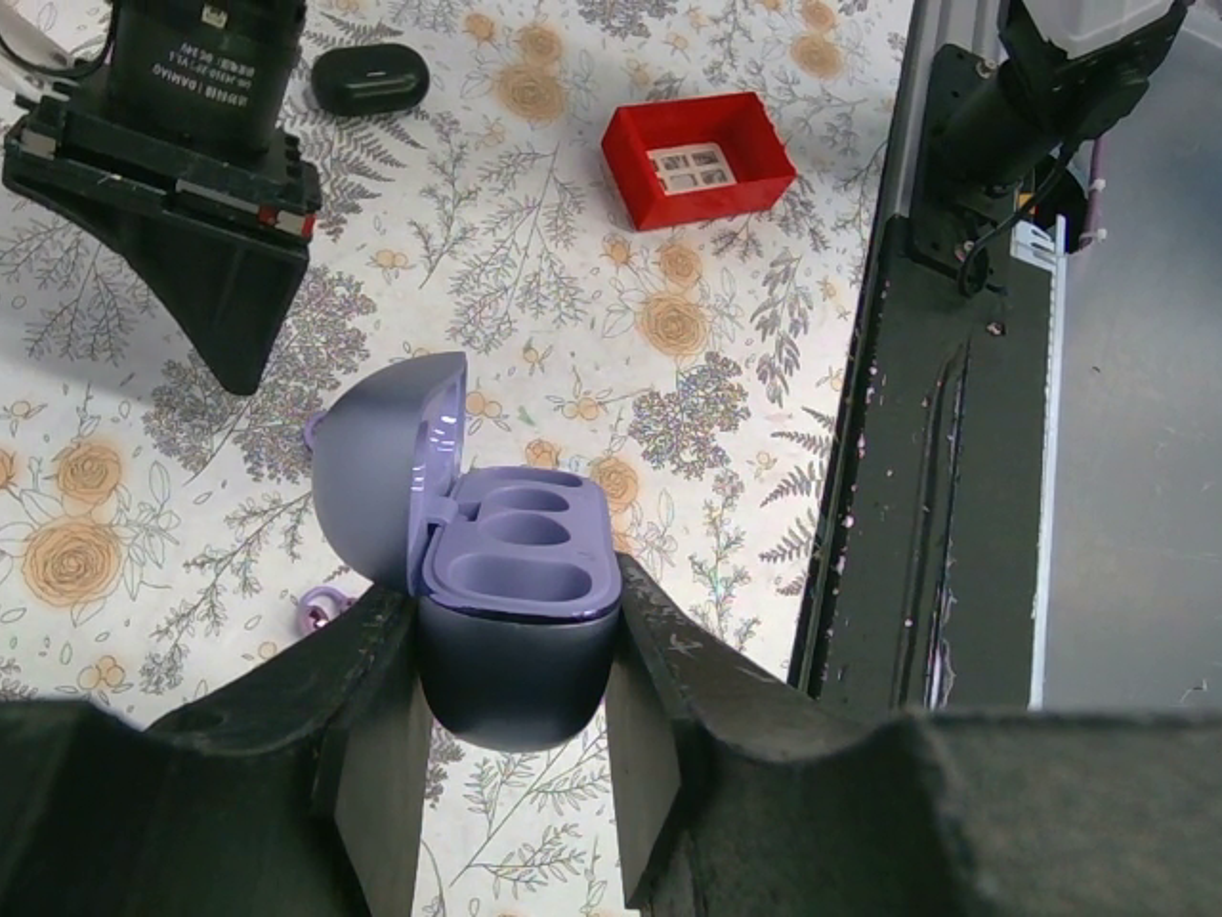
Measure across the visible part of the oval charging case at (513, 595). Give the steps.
Real size ≈ 5.6 cm
Edges: (377, 373), (589, 718)
Apparent size = √((589 - 377)² + (718 - 373)²) = 405 px
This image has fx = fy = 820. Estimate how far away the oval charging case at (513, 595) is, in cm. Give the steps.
Depth = focal length × real size / apparent size = 820 × 5.6 / 405 = 11.3 cm
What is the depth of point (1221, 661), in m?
0.476
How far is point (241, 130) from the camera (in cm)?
28.4
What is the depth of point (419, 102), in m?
0.473
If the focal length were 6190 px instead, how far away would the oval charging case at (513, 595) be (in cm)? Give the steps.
Depth = focal length × real size / apparent size = 6190 × 5.6 / 405 = 85.6 cm
